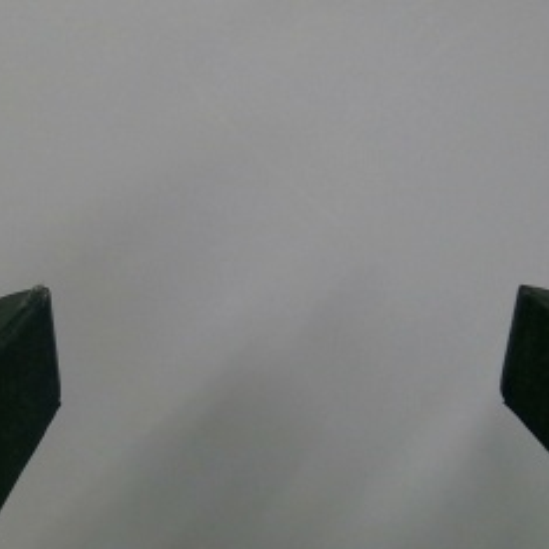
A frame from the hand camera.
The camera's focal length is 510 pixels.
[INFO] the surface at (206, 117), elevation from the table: 0 cm
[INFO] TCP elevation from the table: 4 cm
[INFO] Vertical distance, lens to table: 14 cm
